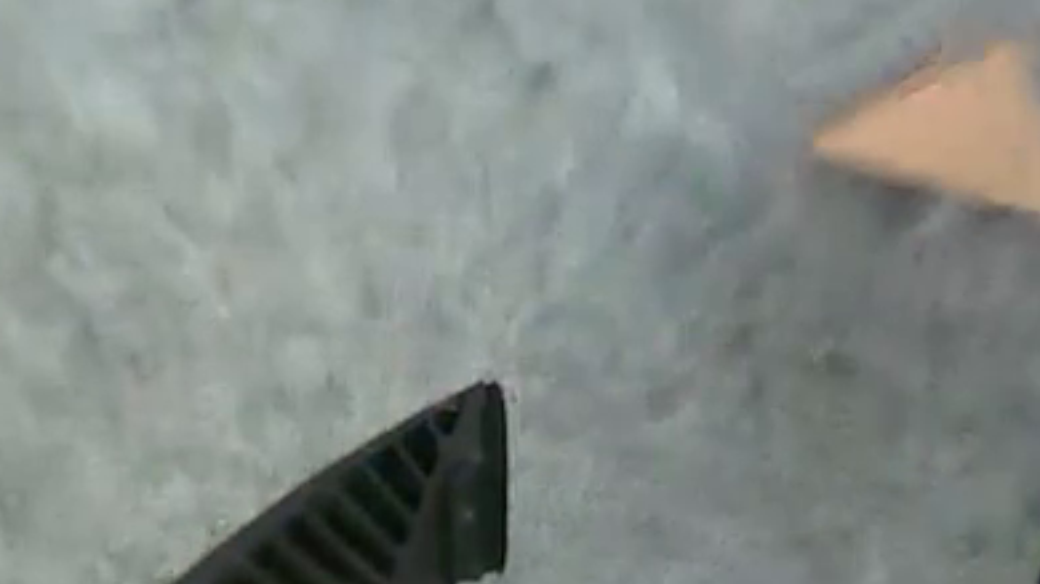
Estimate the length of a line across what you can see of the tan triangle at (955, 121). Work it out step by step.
Physical span ≈ 2.1 cm
Edge pixels: (939, 191), (970, 58)
Span in the image = √((970 − 939)² + (191 − 58)²) = 137 px
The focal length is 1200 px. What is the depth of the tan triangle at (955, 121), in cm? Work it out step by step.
Distance = focal length × physical span / span in the image = 1200 × 2.1 / 137 = 18.4 cm
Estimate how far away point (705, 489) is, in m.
0.193
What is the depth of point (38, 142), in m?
0.177
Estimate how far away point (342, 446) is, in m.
0.185
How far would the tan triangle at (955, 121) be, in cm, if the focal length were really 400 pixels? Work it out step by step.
Distance = focal length × physical span / span in the image = 400 × 2.1 / 137 = 6.1 cm
